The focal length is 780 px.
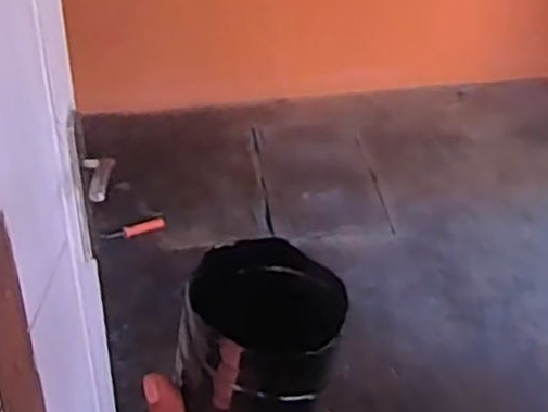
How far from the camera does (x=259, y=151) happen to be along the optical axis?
2.893 metres

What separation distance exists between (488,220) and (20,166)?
6.386 feet

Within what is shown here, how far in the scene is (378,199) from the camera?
103.10 inches

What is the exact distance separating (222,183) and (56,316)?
171.5cm

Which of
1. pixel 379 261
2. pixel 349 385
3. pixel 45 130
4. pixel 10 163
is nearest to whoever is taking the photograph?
pixel 10 163

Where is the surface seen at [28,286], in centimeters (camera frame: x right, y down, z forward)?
(-29.0, 9.5, 92.1)

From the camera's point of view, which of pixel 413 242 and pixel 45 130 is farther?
pixel 413 242

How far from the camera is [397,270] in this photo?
2.287 m

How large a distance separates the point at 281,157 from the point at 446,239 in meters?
0.693

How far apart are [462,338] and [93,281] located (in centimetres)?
121.1

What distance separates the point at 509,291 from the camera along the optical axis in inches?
88.16

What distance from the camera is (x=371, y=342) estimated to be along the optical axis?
2.078m

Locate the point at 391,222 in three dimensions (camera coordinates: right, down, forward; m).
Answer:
(0.385, 0.053, 2.549)

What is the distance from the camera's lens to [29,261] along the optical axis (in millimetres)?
911

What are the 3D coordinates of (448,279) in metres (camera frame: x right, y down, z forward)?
(0.512, 0.216, 2.278)

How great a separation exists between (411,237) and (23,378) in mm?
1757

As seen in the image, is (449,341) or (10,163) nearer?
(10,163)

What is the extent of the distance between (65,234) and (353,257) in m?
1.378

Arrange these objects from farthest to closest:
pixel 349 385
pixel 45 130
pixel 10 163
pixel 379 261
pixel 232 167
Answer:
pixel 232 167, pixel 379 261, pixel 349 385, pixel 45 130, pixel 10 163

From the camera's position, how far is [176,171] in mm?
2816

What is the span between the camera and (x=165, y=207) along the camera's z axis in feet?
8.575

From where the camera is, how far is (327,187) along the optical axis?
2.661 meters

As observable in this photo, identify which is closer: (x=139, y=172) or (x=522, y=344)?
(x=522, y=344)
